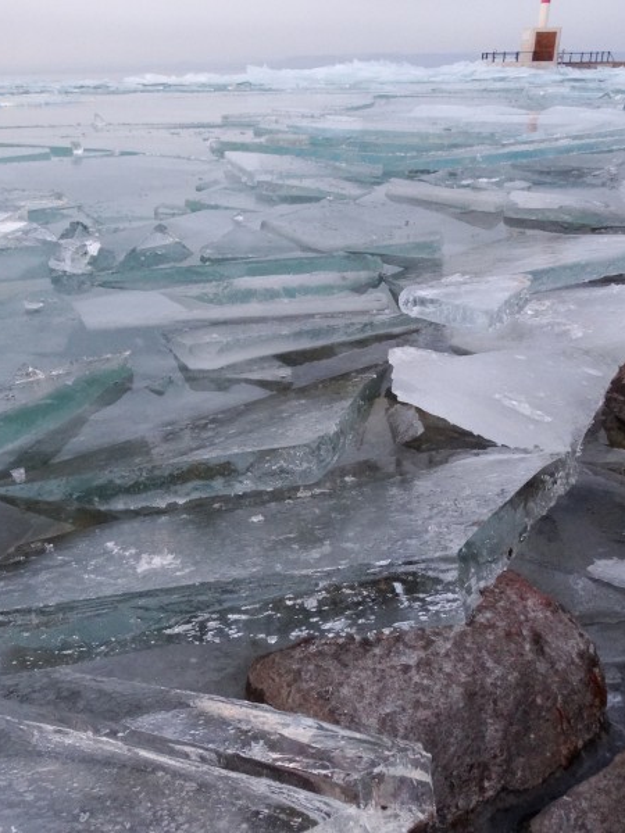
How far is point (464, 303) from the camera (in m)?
1.874
